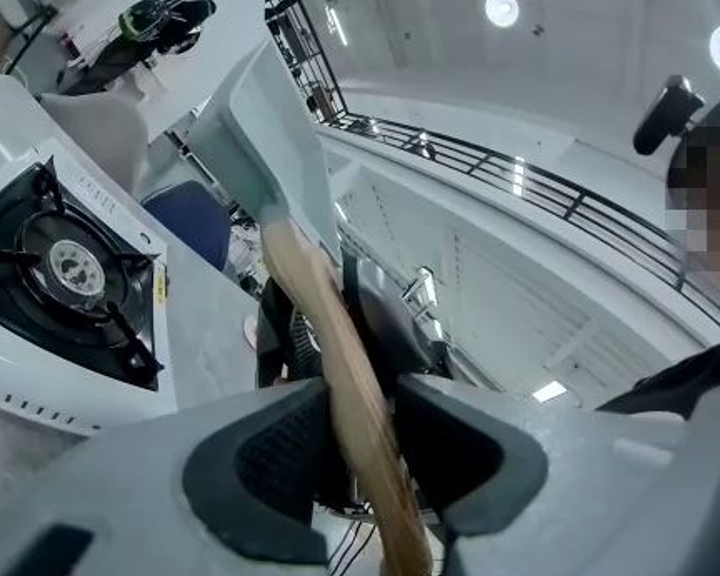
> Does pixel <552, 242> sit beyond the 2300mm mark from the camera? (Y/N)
N
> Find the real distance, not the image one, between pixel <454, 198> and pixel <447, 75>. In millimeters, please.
3736mm
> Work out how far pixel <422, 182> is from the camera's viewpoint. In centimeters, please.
248.1cm
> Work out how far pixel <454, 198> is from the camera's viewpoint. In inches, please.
87.0in
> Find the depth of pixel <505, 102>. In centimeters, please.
303.7cm
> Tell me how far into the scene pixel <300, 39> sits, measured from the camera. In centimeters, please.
307.5cm
